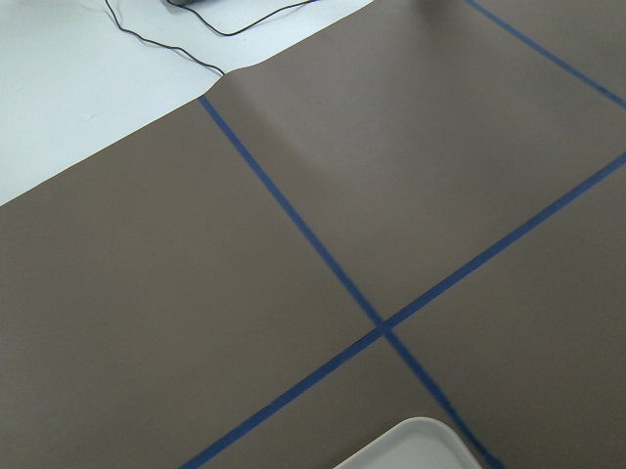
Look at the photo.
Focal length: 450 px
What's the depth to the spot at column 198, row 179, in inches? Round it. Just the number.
22
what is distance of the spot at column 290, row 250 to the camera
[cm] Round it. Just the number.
49
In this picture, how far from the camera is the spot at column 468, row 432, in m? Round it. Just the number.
0.39
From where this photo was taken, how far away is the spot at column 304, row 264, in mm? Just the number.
484
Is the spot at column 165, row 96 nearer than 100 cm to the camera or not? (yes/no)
yes
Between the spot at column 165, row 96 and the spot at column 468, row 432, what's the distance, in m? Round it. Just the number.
0.68
